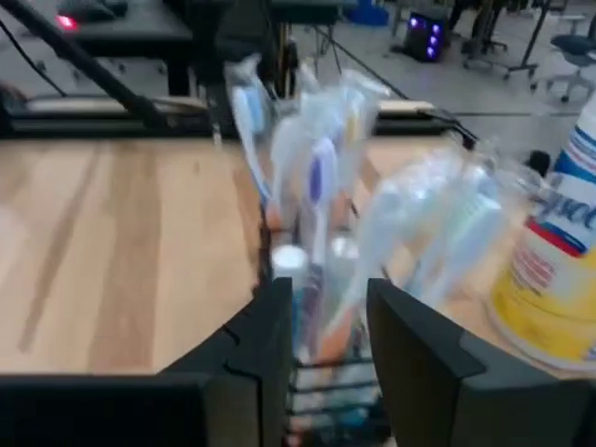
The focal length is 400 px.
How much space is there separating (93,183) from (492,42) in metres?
5.525

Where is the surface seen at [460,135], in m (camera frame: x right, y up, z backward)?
(0.292, 0.158, -0.731)

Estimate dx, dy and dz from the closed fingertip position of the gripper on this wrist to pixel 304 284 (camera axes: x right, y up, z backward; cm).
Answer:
(-0.5, -1.0, -8.3)

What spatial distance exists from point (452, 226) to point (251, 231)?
30.9 cm

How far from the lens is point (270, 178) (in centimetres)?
26.7

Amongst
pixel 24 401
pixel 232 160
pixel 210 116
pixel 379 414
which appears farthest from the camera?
pixel 210 116

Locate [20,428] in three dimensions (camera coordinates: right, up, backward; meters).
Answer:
(-0.025, -0.019, -0.036)

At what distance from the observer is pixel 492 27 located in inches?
185.39

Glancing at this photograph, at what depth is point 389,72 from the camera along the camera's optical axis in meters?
4.313

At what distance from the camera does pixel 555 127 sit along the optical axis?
3444 millimetres

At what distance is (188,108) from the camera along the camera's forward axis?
2.277ft

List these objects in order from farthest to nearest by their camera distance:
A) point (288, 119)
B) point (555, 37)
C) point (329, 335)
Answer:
1. point (555, 37)
2. point (288, 119)
3. point (329, 335)

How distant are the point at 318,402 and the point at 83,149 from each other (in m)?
0.504

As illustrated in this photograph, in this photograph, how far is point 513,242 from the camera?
47.9 centimetres

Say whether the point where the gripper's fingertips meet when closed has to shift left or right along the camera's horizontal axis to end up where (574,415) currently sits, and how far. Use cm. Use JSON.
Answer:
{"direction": "right", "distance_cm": 1.7}

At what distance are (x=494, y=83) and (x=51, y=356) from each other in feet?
16.072

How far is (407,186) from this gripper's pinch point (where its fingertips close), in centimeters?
5.8

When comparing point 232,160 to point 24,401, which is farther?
point 232,160

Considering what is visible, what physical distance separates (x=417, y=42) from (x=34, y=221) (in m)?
5.155

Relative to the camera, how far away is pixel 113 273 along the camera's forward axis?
1.224ft

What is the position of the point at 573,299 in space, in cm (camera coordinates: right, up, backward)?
(20.2, -5.6, -29.7)

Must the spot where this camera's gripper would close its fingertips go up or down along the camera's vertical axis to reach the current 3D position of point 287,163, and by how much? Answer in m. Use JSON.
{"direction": "up", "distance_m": 0.053}

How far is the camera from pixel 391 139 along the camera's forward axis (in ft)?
2.285

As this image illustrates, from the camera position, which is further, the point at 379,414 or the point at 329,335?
the point at 379,414

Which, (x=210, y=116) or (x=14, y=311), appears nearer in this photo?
(x=14, y=311)

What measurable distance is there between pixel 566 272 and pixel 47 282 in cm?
42.5

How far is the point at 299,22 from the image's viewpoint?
105.0 cm
